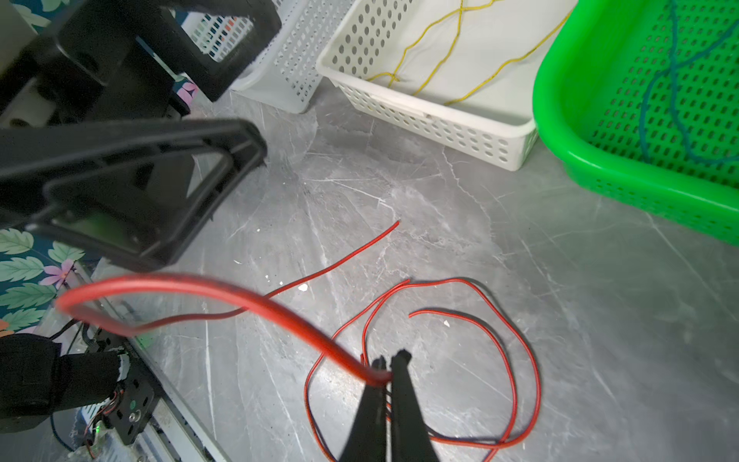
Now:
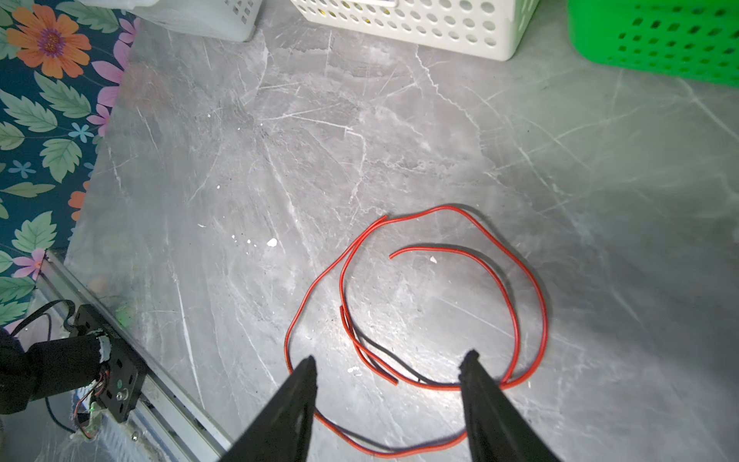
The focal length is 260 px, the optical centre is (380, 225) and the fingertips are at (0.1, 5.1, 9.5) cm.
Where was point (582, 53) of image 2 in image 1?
[572, 178]
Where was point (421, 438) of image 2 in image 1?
out of view
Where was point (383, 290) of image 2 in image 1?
[400, 345]
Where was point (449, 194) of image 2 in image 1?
[463, 269]
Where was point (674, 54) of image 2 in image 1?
[634, 198]
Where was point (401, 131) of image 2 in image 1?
[426, 211]
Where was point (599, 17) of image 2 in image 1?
[582, 167]
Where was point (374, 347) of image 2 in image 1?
[389, 396]
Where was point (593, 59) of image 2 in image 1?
[580, 184]
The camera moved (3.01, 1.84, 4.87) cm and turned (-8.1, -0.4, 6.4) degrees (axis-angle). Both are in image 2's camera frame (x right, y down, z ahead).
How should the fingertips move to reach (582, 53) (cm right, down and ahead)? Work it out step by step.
In image 1: (572, 178)
Lens distortion: small, but non-square pixels can throw off triangulation
Depth ≈ 17.7 cm
Right of the camera ≈ 13.8 cm
Down from the camera ≈ -11.0 cm
From the fingertips = (right, down, depth) - fingertips = (13.8, -11.0, 17.7) - (0.1, 5.1, 9.5) = (13.7, -16.1, 8.2) cm
Would closing now pinch that exact spot? no
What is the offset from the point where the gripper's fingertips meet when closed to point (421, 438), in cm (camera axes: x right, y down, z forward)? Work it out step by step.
In image 1: out of view, so can't triangulate
Depth ≈ 19.5 cm
Right of the camera ≈ 3.0 cm
Down from the camera ≈ 15.0 cm
From the fingertips = (right, down, depth) - fingertips = (3.0, 15.0, 19.5) - (0.1, 5.1, 9.5) = (2.9, 9.9, 10.0) cm
Would closing now pinch that exact spot? no
